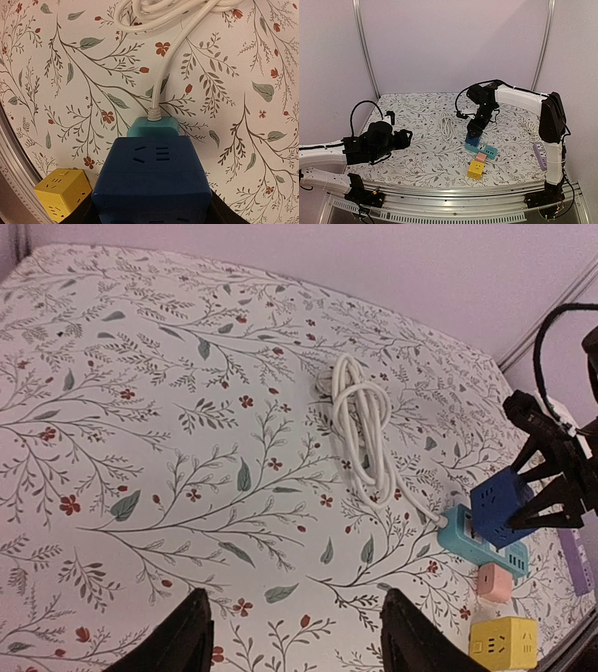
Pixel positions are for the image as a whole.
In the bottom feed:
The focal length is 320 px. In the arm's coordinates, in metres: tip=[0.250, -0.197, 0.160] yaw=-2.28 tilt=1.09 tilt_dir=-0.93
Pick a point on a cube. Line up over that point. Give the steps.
Cube: pixel (500, 507)
Spot straight below the gripper: (217, 621)
Error right in the image ~ 0.251 m
Error up in the image ~ 0.094 m
Image right, in the arm's axes = (cos(yaw), sin(yaw)) = (cos(-2.28), sin(-2.28)) = (-0.651, -0.759)
Image up, in the arm's axes = (-sin(yaw), cos(yaw)) = (0.759, -0.651)
Move = error right * image right + error up * image up = 0.251 * (-0.651, -0.759) + 0.094 * (0.759, -0.651) = (-0.092, -0.252) m
Goal = tip + move = (0.250, -0.197) + (-0.092, -0.252) = (0.158, -0.449) m
Distance to move = sqrt((-0.092)**2 + (-0.252)**2) = 0.268 m
Already lined up (within 0.02 m)? 0.268 >= 0.02, so no
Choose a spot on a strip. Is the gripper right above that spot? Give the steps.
Strip: pixel (460, 533)
Spot straight below the gripper: (217, 621)
Error right in the image ~ 0.251 m
Error up in the image ~ 0.089 m
Image right, in the arm's axes = (cos(yaw), sin(yaw)) = (cos(-2.28), sin(-2.28)) = (-0.651, -0.759)
Image up, in the arm's axes = (-sin(yaw), cos(yaw)) = (0.759, -0.651)
Move = error right * image right + error up * image up = 0.251 * (-0.651, -0.759) + 0.089 * (0.759, -0.651) = (-0.096, -0.248) m
Goal = tip + move = (0.250, -0.197) + (-0.096, -0.248) = (0.154, -0.445) m
Distance to move = sqrt((-0.096)**2 + (-0.248)**2) = 0.266 m
Lined up (within 0.02 m)? 0.266 >= 0.02, so no
